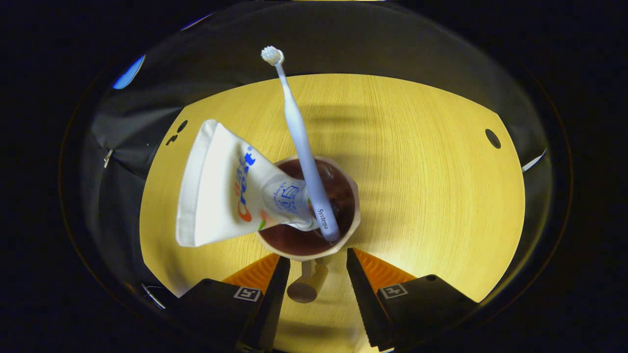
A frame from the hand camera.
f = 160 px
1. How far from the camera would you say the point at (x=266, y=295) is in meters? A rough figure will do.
0.06
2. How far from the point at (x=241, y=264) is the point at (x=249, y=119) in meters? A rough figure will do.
0.30
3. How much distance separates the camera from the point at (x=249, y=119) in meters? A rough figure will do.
0.28
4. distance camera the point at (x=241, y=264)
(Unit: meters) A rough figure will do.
0.19
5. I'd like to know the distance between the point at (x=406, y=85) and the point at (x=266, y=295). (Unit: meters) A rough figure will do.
0.43
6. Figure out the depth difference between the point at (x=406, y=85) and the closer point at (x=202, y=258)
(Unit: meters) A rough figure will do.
0.04
